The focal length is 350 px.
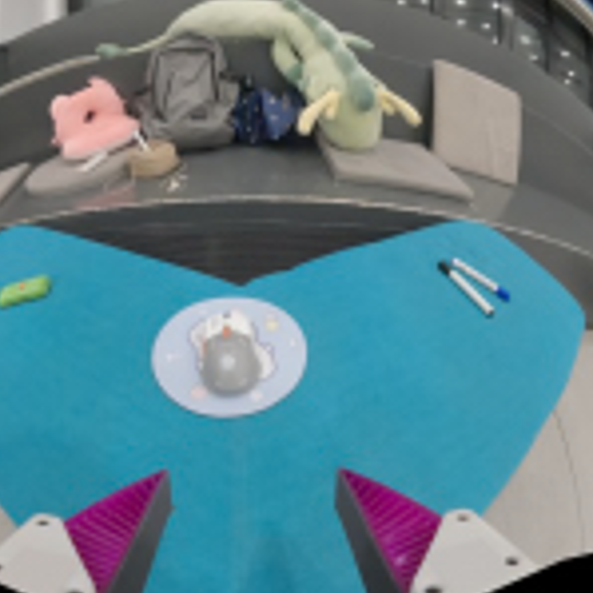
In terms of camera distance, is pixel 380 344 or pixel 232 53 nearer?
pixel 380 344

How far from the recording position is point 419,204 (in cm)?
90.4

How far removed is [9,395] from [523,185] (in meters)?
2.010

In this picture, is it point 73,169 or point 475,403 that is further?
point 73,169

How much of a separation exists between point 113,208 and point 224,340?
23.18 inches

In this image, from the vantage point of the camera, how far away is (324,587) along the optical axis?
9.41 inches

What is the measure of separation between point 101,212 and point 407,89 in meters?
1.203

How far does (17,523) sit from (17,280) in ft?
1.608

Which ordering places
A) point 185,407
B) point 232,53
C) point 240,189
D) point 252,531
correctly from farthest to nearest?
point 232,53 → point 240,189 → point 185,407 → point 252,531

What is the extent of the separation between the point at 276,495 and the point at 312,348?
20.6 cm

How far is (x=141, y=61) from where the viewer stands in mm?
971

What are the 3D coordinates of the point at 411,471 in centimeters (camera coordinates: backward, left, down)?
(-34.3, -13.7, 19.1)

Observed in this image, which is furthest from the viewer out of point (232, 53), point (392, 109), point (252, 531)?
point (232, 53)

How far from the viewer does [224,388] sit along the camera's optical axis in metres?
0.381

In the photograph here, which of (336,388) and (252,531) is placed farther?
(336,388)

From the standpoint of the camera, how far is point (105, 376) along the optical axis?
1.287 feet

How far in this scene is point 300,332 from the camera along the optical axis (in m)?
0.478

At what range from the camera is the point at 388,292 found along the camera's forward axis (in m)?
0.578

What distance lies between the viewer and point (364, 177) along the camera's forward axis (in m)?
0.938

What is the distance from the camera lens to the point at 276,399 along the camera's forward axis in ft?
1.292

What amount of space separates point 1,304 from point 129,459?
0.413 metres

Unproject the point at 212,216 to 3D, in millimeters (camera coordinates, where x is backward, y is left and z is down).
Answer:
(-830, 200, -201)

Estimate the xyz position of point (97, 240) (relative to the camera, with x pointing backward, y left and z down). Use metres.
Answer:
(-0.805, 0.515, -0.164)
